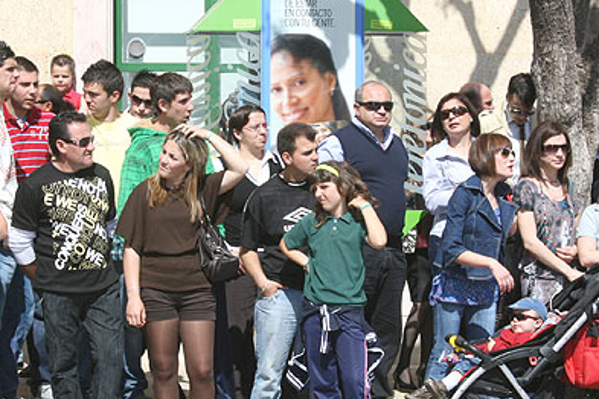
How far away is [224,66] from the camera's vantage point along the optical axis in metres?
24.7

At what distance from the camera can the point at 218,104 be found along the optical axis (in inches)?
957

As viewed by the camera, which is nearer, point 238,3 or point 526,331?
point 526,331

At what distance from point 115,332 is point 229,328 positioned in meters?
1.61

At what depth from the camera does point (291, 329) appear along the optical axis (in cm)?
1680

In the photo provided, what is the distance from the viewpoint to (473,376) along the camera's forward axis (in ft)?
53.0

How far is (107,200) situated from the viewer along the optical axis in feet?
54.9

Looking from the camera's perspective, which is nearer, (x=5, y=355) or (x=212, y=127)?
(x=5, y=355)

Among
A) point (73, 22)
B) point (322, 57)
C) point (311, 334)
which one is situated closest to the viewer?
point (311, 334)

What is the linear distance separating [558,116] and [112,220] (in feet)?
14.1

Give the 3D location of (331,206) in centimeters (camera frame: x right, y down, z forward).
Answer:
(18, 4, 1617)

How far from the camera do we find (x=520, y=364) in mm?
16417

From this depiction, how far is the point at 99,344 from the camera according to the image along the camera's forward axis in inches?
651

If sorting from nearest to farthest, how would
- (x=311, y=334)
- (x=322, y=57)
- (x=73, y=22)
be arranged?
(x=311, y=334) → (x=322, y=57) → (x=73, y=22)

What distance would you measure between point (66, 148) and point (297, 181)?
4.60 feet

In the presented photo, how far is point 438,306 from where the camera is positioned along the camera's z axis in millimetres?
17539

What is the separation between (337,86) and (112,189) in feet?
12.8

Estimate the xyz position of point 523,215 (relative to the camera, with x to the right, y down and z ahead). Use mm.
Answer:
(1351, 97, 17499)

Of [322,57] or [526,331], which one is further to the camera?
[322,57]

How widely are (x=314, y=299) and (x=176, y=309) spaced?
0.89 metres

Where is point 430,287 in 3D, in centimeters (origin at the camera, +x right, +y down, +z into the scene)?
(89, 59, 1965)

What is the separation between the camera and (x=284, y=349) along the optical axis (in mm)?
16826

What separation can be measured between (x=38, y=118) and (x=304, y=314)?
10.3 ft
